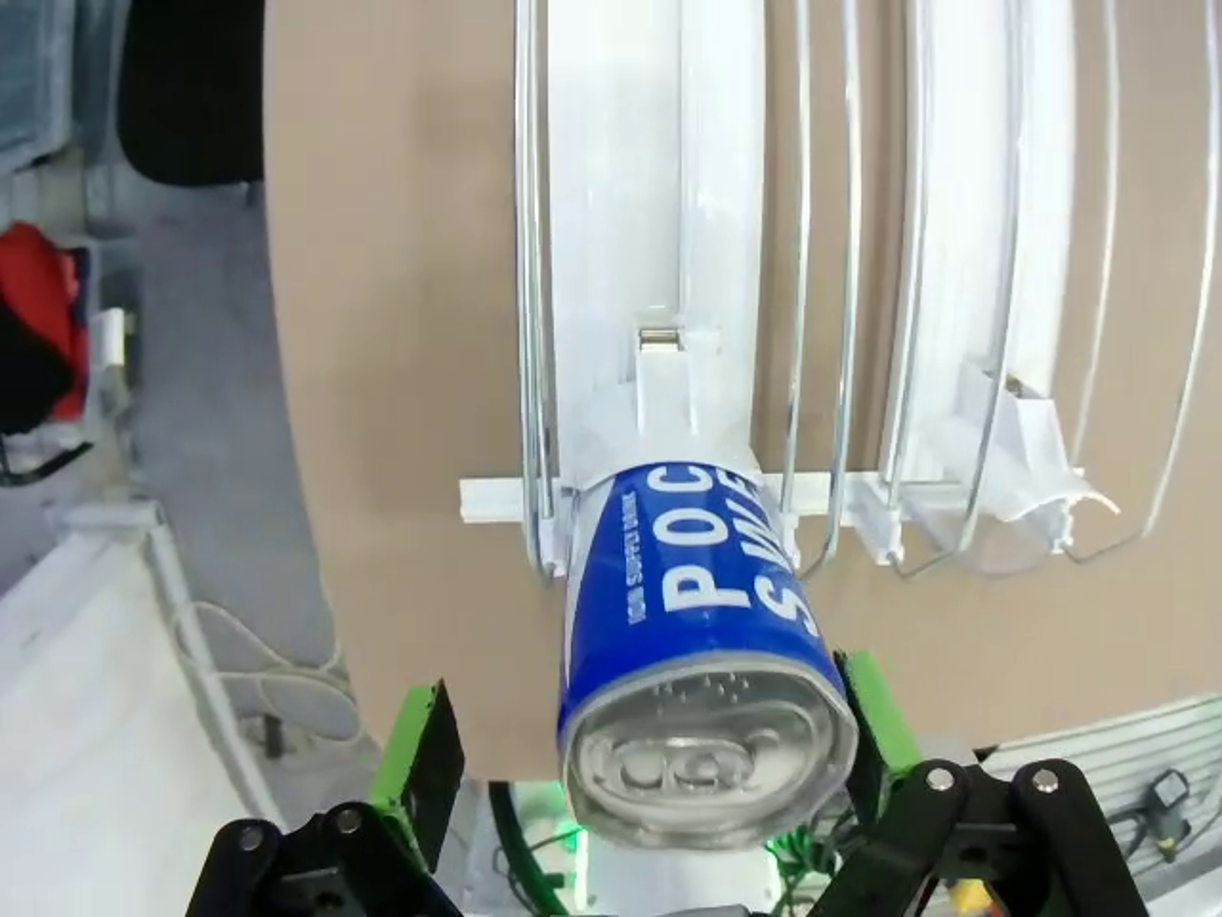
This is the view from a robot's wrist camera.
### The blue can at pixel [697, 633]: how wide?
Just about 0.045 m.

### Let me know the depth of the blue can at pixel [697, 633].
About 0.106 m from the camera.

